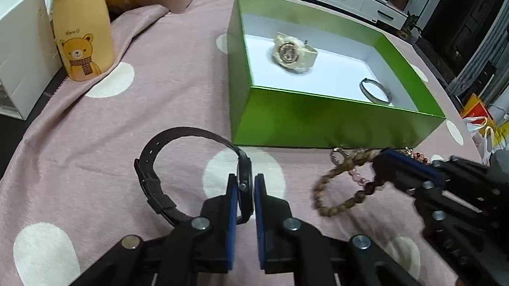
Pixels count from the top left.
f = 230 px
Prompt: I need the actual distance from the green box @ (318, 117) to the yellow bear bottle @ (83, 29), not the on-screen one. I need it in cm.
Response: Around 24.4 centimetres.

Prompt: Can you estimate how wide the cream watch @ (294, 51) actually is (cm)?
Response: Around 6.0 centimetres.

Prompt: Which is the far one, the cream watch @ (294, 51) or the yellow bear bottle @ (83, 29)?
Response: The cream watch.

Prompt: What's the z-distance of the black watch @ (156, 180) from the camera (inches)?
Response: Around 4.8 inches.

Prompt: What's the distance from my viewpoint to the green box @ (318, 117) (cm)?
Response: Around 18.4 centimetres.

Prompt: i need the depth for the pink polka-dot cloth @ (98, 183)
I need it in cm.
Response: Around 15.2 centimetres.

